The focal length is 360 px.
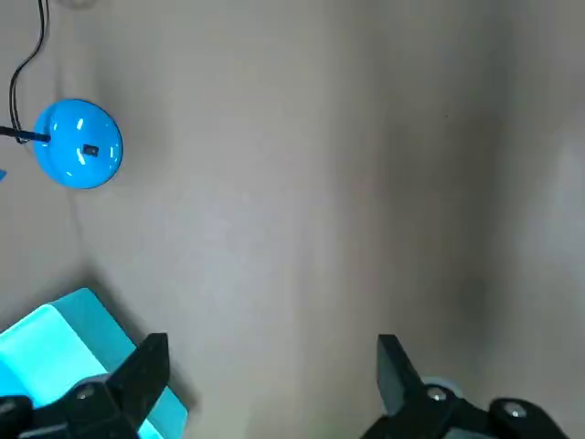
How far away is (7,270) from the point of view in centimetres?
61.2

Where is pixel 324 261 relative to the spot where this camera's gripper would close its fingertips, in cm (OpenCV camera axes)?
(6.1, 1.2, 45.3)

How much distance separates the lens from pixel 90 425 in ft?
0.254

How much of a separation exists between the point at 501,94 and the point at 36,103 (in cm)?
74.5

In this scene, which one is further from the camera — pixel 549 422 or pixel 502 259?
pixel 502 259

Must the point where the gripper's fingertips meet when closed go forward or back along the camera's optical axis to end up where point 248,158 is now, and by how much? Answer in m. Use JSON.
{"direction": "forward", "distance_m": 0.423}

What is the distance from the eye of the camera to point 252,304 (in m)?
0.622

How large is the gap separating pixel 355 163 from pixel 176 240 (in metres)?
0.326

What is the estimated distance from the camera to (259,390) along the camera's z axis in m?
0.651

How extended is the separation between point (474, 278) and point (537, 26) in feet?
1.349

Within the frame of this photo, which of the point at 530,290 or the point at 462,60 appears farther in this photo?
the point at 530,290

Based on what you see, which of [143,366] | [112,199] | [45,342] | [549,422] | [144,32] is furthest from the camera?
[45,342]

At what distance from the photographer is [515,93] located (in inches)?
22.09

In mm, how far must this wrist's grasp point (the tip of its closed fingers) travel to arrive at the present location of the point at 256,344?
510

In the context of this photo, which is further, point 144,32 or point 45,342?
point 45,342

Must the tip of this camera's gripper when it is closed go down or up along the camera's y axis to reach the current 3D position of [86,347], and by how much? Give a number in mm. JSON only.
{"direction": "down", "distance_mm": 137}

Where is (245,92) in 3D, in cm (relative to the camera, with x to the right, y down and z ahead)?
(-7.7, -20.9, 56.2)

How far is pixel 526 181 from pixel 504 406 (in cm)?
60.6

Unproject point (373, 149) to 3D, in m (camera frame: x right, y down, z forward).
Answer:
(0.129, -0.122, 0.577)

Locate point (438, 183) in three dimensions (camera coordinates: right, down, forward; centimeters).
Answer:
(23.9, -6.8, 58.5)

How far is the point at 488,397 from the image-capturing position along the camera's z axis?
65.2 centimetres

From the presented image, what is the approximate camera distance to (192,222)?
0.598 metres

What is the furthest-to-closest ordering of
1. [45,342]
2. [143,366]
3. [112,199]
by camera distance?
1. [45,342]
2. [112,199]
3. [143,366]

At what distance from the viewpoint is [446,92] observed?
56.1 cm

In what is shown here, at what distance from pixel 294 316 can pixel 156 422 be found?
0.278 metres

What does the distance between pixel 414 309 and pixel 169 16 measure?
2.055ft

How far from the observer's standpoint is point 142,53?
551 mm
